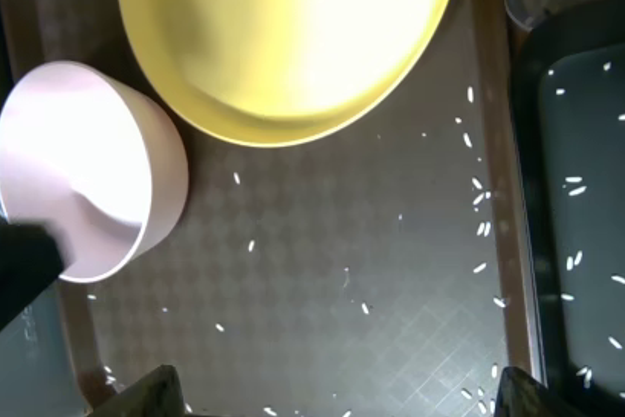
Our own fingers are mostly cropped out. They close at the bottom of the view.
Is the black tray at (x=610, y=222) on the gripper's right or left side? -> right
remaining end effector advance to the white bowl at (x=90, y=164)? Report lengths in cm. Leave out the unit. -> 23.0
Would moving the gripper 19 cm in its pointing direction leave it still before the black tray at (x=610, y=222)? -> no
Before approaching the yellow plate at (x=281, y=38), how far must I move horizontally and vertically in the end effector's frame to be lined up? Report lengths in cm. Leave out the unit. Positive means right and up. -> (-2.8, 5.4)
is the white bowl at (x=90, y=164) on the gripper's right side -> no
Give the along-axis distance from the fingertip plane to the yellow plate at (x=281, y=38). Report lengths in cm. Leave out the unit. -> 20.1
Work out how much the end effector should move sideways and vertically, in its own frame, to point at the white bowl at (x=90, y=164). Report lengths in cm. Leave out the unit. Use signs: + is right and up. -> (-15.6, -2.2)
